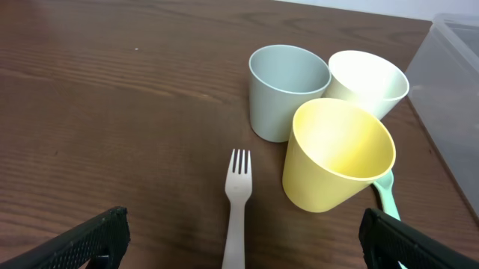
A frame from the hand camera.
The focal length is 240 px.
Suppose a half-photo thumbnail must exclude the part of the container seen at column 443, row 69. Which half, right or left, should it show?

left

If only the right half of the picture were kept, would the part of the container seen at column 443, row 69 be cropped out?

no

